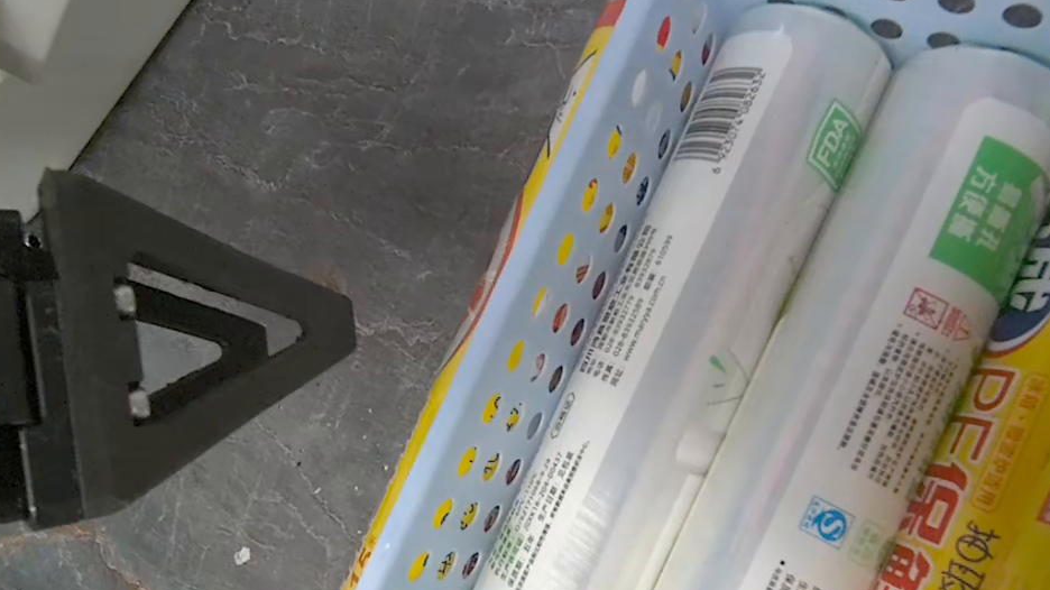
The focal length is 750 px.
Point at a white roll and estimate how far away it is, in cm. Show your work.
Location: (798, 77)
Endpoints: (513, 506), (646, 566)
Size in pixels = √((646 - 513)² + (566 - 506)²) = 146 px
Real size ≈ 4.0 cm
Depth = focal length · real size / size in pixels = 750 · 4.0 / 146 = 20.5 cm
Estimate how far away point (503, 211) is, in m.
0.289
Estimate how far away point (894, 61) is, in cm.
21.7
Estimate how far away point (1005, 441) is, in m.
0.183
